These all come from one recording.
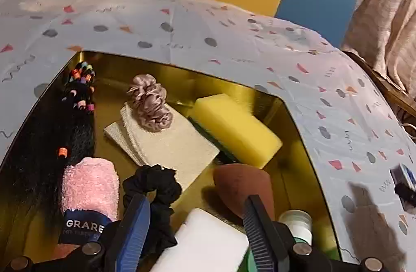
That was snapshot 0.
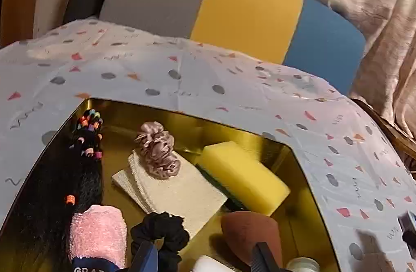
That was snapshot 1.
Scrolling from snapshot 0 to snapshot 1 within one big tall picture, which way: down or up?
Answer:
Up.
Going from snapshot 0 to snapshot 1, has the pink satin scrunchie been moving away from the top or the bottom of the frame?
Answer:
The top.
